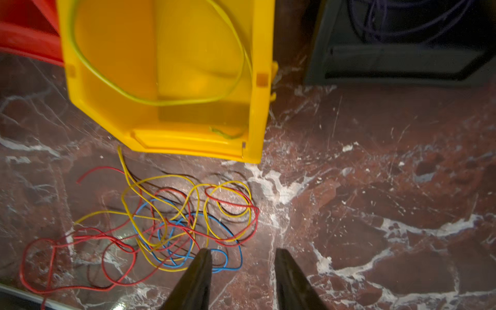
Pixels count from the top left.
[INFO] finger alignment to the yellow bin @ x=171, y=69 (centimeters; use signs: + is left and down): (7.1, -8.3)
[INFO] range to the yellow bin (centimeters): 17.0
